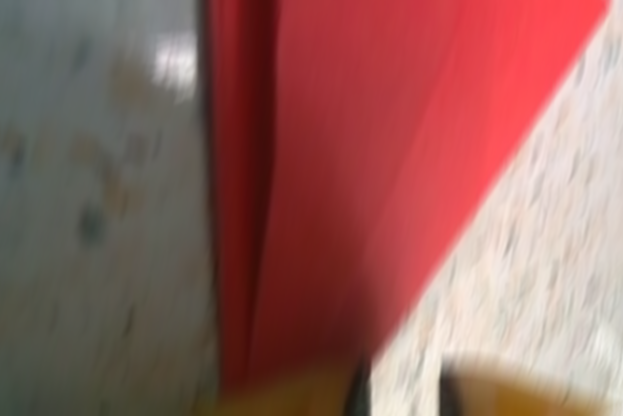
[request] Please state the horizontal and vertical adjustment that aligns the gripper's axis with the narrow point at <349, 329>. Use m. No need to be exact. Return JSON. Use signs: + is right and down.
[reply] {"right_m": -0.01, "down_m": -0.01}
